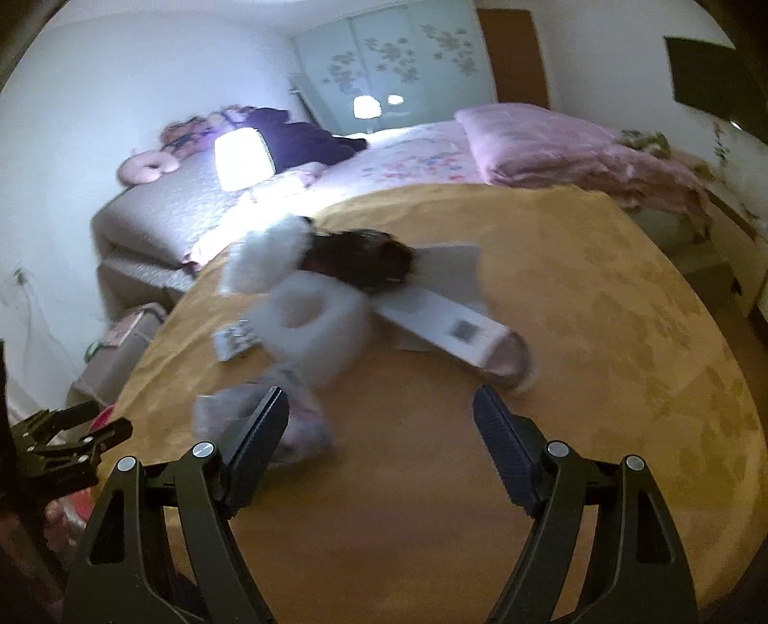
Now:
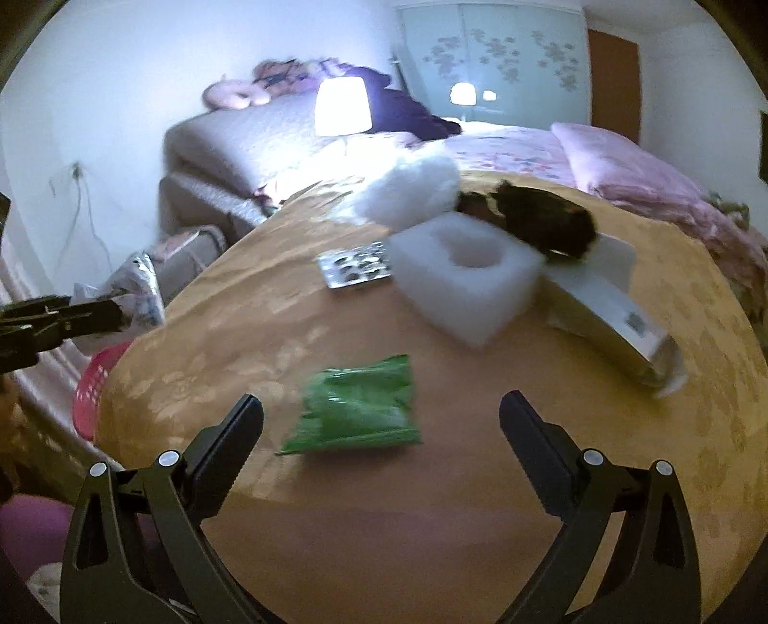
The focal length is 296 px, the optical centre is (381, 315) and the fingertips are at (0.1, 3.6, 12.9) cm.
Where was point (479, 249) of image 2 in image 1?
[307, 305]
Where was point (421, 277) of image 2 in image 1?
[267, 343]
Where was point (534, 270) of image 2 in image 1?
[354, 310]
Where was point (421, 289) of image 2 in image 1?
[272, 351]
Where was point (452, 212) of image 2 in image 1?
[295, 272]
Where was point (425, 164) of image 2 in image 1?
[270, 233]
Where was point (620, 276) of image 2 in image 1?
[463, 281]
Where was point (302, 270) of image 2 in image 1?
[204, 347]
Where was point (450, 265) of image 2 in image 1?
[282, 329]
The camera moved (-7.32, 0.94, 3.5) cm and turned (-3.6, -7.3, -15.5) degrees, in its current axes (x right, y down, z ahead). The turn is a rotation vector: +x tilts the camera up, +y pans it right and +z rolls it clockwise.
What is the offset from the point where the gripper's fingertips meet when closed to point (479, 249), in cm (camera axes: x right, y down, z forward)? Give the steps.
Match in image 1: (307, 305)
Lens distortion: small
With the camera's turn undone = (307, 305) rotated by (3.6, 7.3, 15.5) degrees = (353, 273)
Disparity in x = 353 - 479 = -126 px
Pixels from centre = 353 - 381 = -28 px
Depth = (focal length · move right - pixels from centre · move ahead) / disparity = (296 · (-7.32) - (-28) · 3.5) / (-126) = (-2166.72 - (-98)) / (-126) = -2068.72 / (-126) = 16.4 cm
Right of the camera ≈ 5.7 cm
Down from the camera ≈ -3.9 cm
Offset = (right, down, depth) - fingertips = (5.7, -3.9, 16.4) - (0.1, 3.6, 12.9) = (5.6, -7.5, 3.5) cm
Is that point where the fingertips would close? no
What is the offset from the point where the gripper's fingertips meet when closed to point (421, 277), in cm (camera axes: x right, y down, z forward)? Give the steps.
Match in image 1: (267, 343)
Lens distortion: small
With the camera's turn undone = (267, 343) rotated by (3.6, 7.3, 15.5) degrees = (307, 299)
Disparity in x = 307 - 421 = -114 px
Pixels from centre = 307 - 381 = -74 px
Depth = (focal length · move right - pixels from centre · move ahead) / disparity = (296 · (-7.32) - (-74) · 3.5) / (-114) = (-2166.72 - (-259)) / (-114) = -1907.72 / (-114) = 16.7 cm
Right of the camera = (x - centre x) · depth / focal length = (421 - 381) · 16.7 / 296 = 2.3 cm
Down from the camera = (y - centre y) · depth / focal length = (277 - 315) · 16.7 / 296 = -2.1 cm
Offset = (right, down, depth) - fingertips = (2.3, -2.1, 16.7) - (0.1, 3.6, 12.9) = (2.2, -5.7, 3.8) cm
Is that point where the fingertips would close? no
